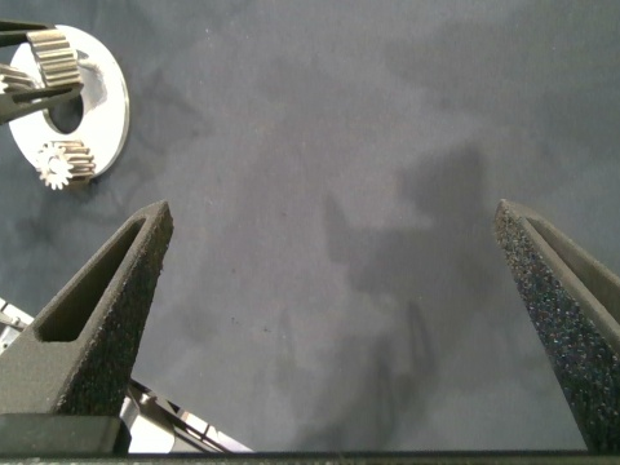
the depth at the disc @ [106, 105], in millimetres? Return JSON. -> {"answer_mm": 362}
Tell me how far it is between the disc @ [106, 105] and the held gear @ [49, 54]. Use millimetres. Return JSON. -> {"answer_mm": 55}
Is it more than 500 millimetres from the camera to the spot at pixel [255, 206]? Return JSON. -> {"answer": false}
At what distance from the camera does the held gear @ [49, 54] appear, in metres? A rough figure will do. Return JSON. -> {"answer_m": 0.32}
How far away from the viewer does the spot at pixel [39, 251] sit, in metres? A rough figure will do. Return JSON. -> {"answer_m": 0.42}
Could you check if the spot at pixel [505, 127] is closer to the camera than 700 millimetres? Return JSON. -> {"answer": true}
